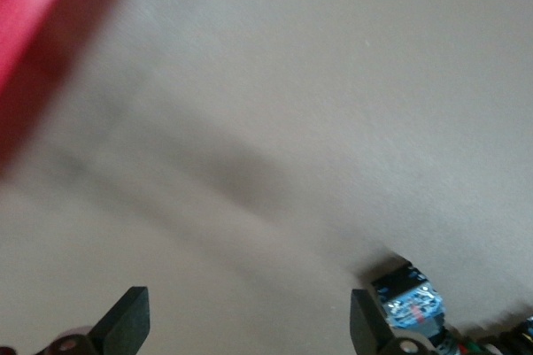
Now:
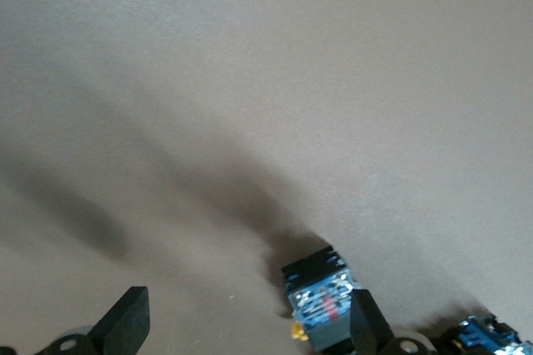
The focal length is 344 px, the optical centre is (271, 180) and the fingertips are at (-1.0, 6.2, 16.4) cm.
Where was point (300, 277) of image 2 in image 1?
[390, 290]
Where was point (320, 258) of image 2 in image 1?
[403, 274]
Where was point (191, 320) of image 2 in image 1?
[301, 326]
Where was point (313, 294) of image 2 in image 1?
[403, 303]
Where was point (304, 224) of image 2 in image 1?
[386, 247]
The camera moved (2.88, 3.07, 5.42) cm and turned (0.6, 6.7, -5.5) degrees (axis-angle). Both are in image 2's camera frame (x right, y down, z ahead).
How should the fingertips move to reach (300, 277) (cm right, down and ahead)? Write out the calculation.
Match in image 1: (390, 290)
Lens distortion: small
With the camera's turn undone = (390, 290) rotated by (-0.6, -6.7, 5.5) degrees = (336, 299)
Shift in x = 336 − 300 = 36 px
Pixels from centre = 336 − 271 = 65 px
Depth = (focal length × move right − pixels from centre × move ahead) / shift = (344 × 2.88 − 65 × 5.42) / 36 = (990.72 − 352.3) / 36 = 638.42 / 36 = 17.7 cm
Right of the camera = (x − centre x) × depth / focal length = (300 − 271) × 17.7 / 344 = 1.5 cm
Down from the camera = (y − centre y) × depth / focal length = (277 − 180) × 17.7 / 344 = 5.0 cm
Offset = (right, down, depth) − fingertips = (1.5, 5.0, 17.7) − (-1.0, 6.2, 16.4) = (2.5, -1.2, 1.3) cm
Would the fingertips close on that exact spot? maybe
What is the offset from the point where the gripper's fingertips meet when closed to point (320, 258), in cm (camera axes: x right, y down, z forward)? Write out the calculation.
Match in image 1: (403, 274)
Lens distortion: small
With the camera's turn undone = (403, 274) rotated by (-0.6, -6.7, 5.5) degrees = (350, 284)
Shift in x = 350 − 320 = 30 px
Pixels from centre = 350 − 271 = 79 px
Depth = (focal length × move right − pixels from centre × move ahead) / shift = (344 × 2.88 − 79 × 5.42) / 30 = (990.72 − 428.18) / 30 = 562.54 / 30 = 18.8 cm
Right of the camera = (x − centre x) × depth / focal length = (320 − 271) × 18.8 / 344 = 2.7 cm
Down from the camera = (y − centre y) × depth / focal length = (258 − 180) × 18.8 / 344 = 4.3 cm
Offset = (right, down, depth) − fingertips = (2.7, 4.3, 18.8) − (-1.0, 6.2, 16.4) = (3.7, -1.9, 2.4) cm
Would the fingertips close on that exact spot? no
